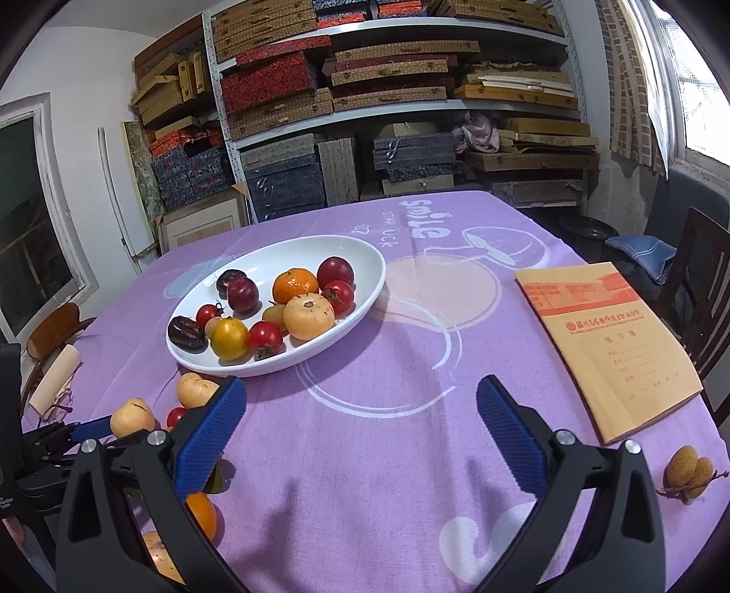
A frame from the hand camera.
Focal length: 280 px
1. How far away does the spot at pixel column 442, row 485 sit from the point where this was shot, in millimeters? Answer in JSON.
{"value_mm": 131}
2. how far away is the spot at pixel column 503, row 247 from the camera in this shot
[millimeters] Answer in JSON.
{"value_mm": 357}
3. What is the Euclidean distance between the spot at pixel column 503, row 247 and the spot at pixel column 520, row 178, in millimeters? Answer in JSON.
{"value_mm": 1092}
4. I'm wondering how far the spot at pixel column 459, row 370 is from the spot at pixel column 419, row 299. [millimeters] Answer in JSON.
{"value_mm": 103}
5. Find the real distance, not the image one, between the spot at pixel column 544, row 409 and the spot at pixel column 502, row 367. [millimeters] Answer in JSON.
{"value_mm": 50}
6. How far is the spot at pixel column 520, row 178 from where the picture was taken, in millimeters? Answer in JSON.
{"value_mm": 1117}
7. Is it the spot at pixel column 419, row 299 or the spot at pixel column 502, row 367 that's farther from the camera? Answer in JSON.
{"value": "spot at pixel column 419, row 299"}
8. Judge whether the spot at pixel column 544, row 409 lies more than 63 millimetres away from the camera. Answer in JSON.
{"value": true}
